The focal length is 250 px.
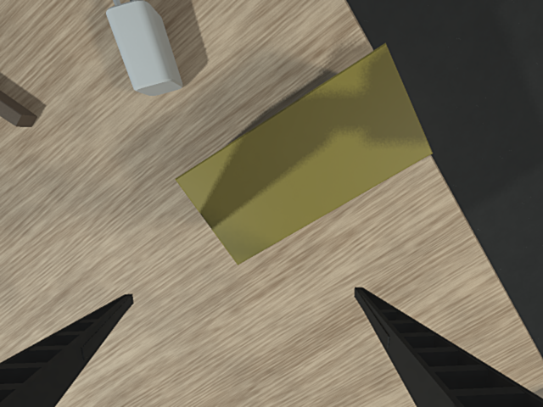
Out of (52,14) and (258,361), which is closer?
(52,14)

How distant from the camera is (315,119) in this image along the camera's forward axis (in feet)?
0.417

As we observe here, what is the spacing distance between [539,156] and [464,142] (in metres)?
0.293

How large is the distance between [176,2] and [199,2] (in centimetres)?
1.5

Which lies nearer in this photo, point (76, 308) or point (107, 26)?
point (107, 26)

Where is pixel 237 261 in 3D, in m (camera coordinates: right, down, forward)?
(-0.020, 0.034, 0.147)

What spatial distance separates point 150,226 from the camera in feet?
0.689

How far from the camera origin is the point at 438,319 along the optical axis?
242 mm

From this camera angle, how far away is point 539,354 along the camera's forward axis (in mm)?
257

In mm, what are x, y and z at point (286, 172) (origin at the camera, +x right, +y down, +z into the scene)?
(8, -16, 134)

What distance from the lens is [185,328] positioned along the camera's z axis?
238 mm

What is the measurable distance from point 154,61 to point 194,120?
0.151 feet

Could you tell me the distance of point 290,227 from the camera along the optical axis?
0.142 m

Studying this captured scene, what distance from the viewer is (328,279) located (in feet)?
0.746

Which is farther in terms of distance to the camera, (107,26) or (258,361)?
(258,361)

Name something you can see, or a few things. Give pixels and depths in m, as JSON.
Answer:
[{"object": "block", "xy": [309, 158], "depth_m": 0.132}, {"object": "plug", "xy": [144, 47], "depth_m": 0.149}]

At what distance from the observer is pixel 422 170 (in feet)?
0.667

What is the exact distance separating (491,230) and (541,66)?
23.01 inches
